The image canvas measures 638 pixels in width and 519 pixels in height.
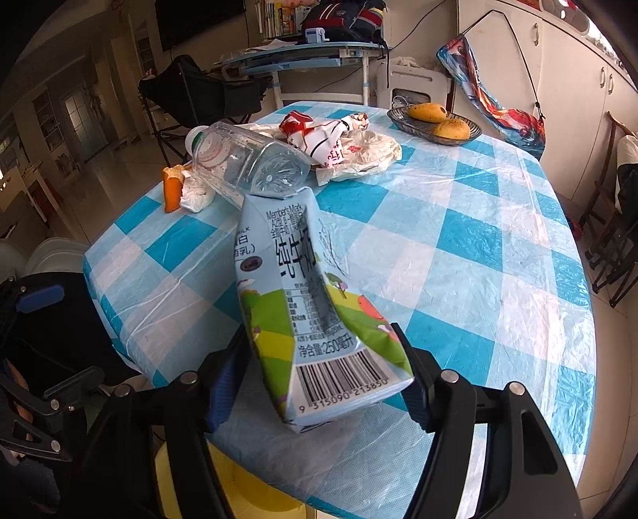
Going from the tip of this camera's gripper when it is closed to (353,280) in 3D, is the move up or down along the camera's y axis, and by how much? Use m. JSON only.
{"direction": "up", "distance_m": 0.029}

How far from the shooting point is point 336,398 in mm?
65

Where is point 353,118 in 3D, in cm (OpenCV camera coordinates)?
(3.2, -13.8, 19.5)

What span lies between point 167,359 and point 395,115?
1.377 ft

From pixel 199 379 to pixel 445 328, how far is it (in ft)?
0.400

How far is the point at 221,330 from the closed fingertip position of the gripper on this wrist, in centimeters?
5.8

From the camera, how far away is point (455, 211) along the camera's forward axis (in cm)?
18.3

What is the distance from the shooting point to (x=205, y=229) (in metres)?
0.193

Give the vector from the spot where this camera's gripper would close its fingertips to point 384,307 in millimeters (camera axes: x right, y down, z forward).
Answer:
(35, -14, 5)

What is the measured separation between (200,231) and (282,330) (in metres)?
0.152

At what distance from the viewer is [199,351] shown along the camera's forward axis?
4.83 inches

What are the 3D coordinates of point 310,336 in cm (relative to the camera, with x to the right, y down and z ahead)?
(-0.3, 2.3, 7.9)

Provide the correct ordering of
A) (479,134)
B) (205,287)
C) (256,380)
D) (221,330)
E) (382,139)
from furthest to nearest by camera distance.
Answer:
1. (479,134)
2. (382,139)
3. (205,287)
4. (221,330)
5. (256,380)

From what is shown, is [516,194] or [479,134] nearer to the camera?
[516,194]

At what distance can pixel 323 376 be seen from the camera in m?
0.070

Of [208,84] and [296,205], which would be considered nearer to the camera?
[296,205]

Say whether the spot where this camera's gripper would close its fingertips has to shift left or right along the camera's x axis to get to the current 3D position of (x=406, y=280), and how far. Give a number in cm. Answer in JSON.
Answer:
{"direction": "right", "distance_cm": 5.3}

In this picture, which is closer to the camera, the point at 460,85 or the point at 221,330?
the point at 221,330

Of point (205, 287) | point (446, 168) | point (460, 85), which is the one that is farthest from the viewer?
point (460, 85)

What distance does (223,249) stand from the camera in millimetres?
175

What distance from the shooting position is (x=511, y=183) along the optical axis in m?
0.211

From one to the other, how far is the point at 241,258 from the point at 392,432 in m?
0.104

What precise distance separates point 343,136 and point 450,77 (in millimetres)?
1056

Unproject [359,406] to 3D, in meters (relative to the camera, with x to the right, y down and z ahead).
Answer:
(0.012, 0.041, 0.064)

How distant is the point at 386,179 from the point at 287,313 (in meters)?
0.186

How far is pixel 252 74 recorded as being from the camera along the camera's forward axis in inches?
38.28

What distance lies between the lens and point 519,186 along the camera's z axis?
206mm
